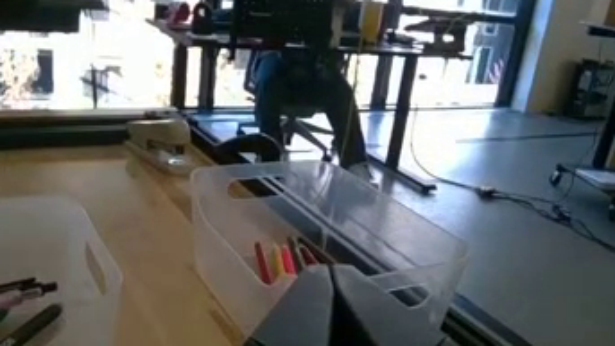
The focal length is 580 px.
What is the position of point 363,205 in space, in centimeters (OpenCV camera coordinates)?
(4.9, 2.9, 52.2)

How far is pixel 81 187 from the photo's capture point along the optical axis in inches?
23.82

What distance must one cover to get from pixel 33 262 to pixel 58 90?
334.7 centimetres

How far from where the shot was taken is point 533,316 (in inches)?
86.11

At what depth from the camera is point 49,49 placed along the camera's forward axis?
3332 mm

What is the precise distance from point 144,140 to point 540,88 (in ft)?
17.84

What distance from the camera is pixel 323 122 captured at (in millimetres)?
3809

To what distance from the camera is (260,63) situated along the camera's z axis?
128.19 inches

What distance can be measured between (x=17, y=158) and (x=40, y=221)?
0.33 metres

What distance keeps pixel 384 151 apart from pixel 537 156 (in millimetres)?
1242

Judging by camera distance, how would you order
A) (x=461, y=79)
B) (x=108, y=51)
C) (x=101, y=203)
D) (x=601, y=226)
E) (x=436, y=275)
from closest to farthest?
(x=436, y=275), (x=101, y=203), (x=601, y=226), (x=108, y=51), (x=461, y=79)

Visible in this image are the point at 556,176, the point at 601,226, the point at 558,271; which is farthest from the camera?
the point at 556,176

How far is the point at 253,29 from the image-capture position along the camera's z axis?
2.57 metres

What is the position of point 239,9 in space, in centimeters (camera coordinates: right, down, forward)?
(-29.4, -69.4, 249.0)

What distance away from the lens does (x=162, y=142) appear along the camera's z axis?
70.6cm

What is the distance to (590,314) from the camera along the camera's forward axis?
2.26 m

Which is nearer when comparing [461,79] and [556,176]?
[556,176]

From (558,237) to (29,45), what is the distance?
3.06 metres

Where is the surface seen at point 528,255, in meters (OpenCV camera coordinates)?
(1.015, 0.384, 2.727)

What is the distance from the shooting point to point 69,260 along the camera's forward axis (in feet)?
1.27

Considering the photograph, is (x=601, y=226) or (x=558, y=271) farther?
(x=601, y=226)

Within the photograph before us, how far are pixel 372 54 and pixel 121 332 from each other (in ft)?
9.18

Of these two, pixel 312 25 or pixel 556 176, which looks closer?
pixel 312 25
